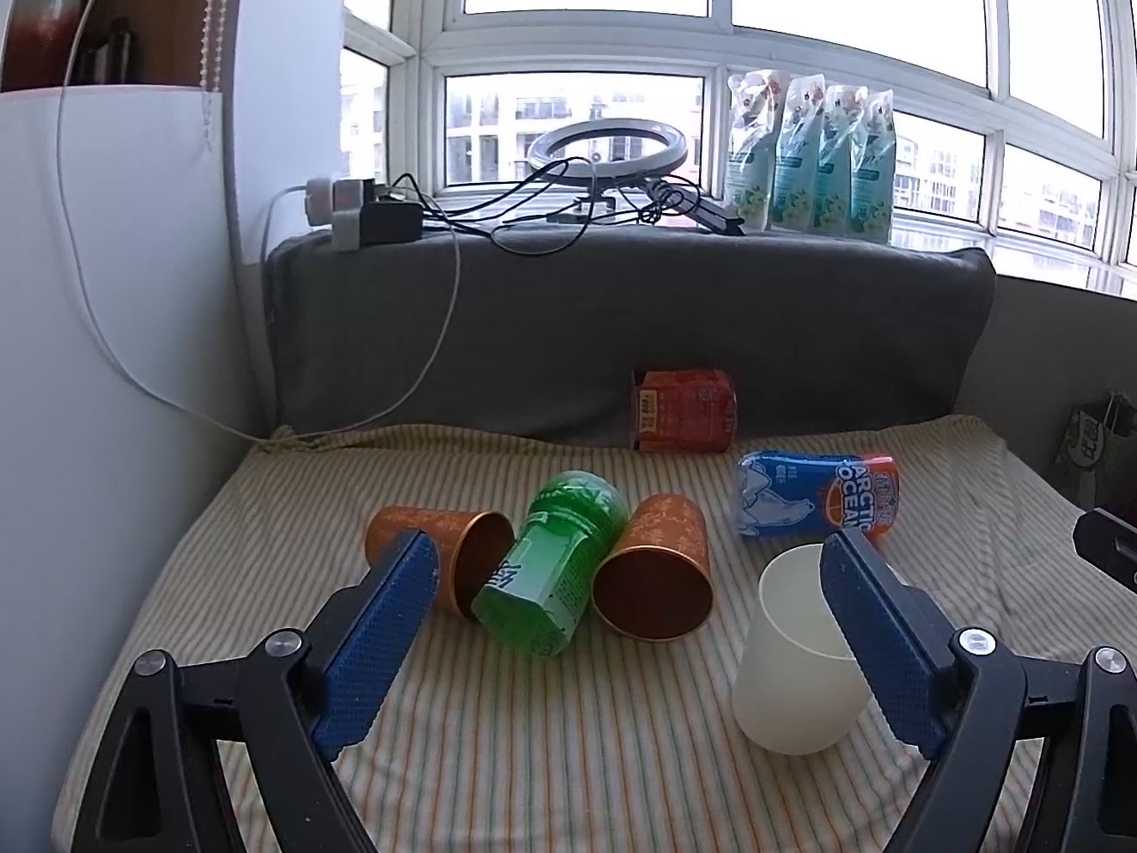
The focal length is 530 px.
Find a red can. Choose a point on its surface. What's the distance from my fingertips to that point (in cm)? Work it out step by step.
Where the fingertips would meet: at (630, 527), depth ≈ 13.1 cm
Red can: at (683, 411), depth ≈ 48.2 cm
Ahead = object depth - fingertip depth = 48.2 - 13.1 = 35.1 cm
Right of the fingertips ≈ 4.7 cm
Down from the fingertips ≈ -1.5 cm
Straight-line distance = √(ahead² + right² + down²) = √(35.1² + 4.7² + (-1.5)²) = 35.4 cm
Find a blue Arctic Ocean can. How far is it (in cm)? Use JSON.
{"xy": [820, 505], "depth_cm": 36.0}
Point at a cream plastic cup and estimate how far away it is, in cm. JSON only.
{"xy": [799, 664], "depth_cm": 18.9}
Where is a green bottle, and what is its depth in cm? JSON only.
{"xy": [553, 565], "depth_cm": 28.4}
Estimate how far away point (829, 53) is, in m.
1.07
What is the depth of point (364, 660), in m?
0.07
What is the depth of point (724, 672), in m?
0.27
